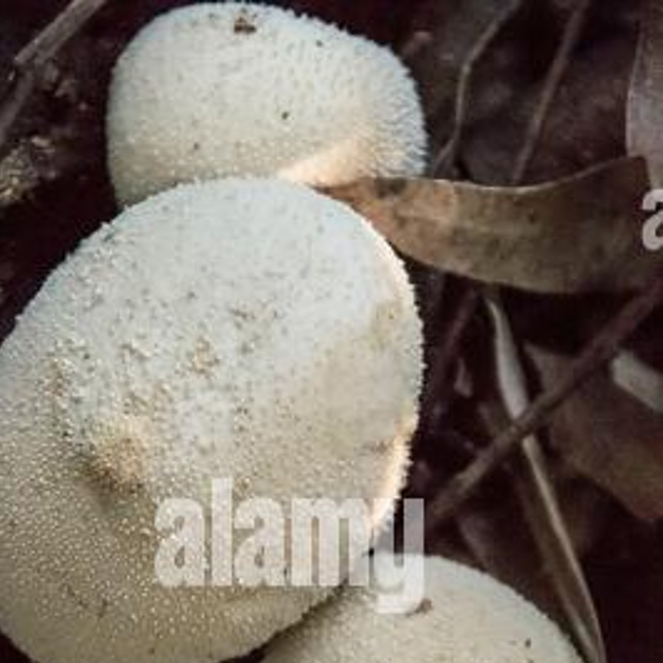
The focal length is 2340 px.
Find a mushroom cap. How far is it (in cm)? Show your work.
Position in the image: (183, 414)
Edge pixels: (8, 634), (347, 210)
Size in the image = sqrt((347 - 8)**2 + (634 - 210)**2) = 543 px
True size ~ 4.2 cm
Depth = focal length * true size / size in the image = 2340 * 4.2 / 543 = 18.1 cm
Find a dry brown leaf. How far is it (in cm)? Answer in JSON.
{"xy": [547, 504], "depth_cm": 20.0}
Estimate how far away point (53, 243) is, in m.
0.205
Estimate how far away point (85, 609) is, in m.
0.186
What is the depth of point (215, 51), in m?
0.194
